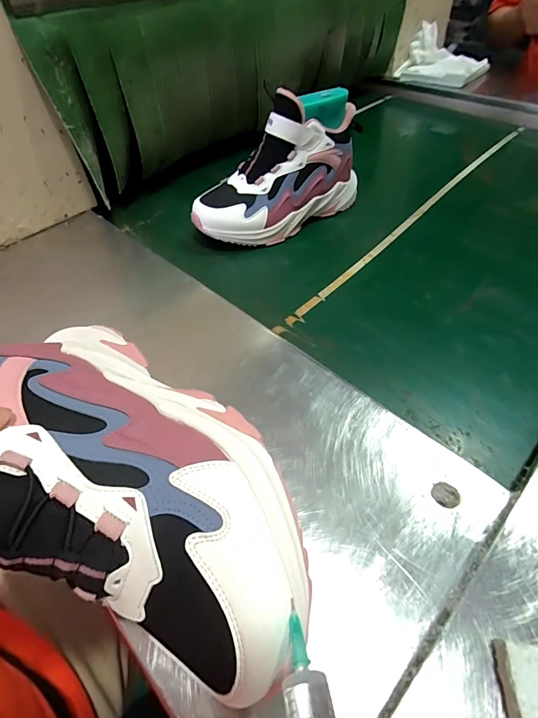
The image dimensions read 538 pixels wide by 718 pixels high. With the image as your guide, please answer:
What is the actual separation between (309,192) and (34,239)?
0.386m

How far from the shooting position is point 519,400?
347mm

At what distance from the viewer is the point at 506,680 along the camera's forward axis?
7.51 inches

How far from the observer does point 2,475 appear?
0.173 metres

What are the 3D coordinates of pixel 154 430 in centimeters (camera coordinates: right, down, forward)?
(-6.0, 3.7, 19.9)

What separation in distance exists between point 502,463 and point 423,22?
104.3 cm

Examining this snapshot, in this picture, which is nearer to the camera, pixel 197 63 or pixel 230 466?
pixel 230 466

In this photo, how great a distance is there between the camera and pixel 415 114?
902 millimetres

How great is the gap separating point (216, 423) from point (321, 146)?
44.6 cm

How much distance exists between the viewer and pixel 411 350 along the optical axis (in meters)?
0.397

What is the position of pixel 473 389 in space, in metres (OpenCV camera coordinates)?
(0.195, 0.029, 0.361)

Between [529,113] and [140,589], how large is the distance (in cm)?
105.8

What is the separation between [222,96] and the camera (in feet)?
2.092

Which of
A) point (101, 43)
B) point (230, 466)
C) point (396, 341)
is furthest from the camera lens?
point (101, 43)

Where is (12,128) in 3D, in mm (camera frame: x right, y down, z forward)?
(-306, -274, 450)

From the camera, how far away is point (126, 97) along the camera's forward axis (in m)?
0.527

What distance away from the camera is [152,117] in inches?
22.42

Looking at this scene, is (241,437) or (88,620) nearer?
(241,437)

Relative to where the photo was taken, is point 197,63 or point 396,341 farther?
point 197,63

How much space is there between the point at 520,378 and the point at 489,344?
0.155ft

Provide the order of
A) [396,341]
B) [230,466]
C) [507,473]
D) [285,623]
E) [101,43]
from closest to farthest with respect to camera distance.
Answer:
[285,623], [230,466], [507,473], [396,341], [101,43]

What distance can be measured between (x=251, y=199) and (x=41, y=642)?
21.13 inches

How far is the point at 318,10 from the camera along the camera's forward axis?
2.168ft
